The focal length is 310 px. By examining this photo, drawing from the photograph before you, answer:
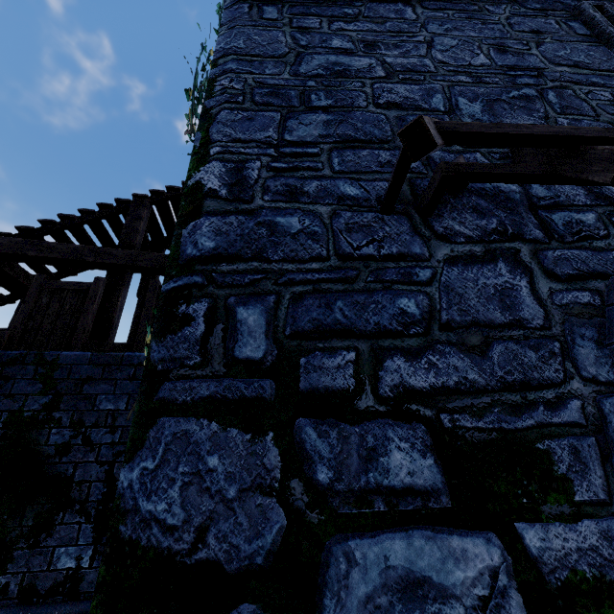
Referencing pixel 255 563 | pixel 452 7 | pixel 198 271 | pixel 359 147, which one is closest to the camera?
pixel 255 563

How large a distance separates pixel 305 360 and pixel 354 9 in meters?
5.50

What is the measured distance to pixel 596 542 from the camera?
1.62 metres

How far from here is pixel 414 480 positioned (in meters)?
1.72

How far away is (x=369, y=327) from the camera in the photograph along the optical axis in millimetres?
2143

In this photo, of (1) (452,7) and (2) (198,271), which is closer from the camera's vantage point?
(2) (198,271)

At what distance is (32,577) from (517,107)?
7072mm

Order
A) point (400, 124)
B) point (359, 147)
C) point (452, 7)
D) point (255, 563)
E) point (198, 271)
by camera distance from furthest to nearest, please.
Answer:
point (452, 7) > point (400, 124) > point (359, 147) > point (198, 271) > point (255, 563)

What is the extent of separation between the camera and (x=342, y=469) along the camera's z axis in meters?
1.72

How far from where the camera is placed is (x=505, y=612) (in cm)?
147

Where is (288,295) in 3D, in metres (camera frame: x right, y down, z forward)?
(-0.14, -0.08, 2.23)

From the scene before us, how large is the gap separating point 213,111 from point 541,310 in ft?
11.9

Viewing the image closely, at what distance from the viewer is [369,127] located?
3234mm

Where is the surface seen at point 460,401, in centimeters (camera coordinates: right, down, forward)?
(96, 60, 193)

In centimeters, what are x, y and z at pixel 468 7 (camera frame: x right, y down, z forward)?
(255, -473, 484)

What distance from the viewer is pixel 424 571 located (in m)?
1.53

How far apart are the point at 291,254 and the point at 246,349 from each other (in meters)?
0.84

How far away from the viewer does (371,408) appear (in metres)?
1.89

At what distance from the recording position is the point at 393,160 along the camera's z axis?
300 cm

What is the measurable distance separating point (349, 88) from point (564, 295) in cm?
311

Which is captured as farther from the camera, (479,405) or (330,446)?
(479,405)

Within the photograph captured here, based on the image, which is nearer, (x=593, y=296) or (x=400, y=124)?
(x=593, y=296)

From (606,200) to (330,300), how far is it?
290 centimetres
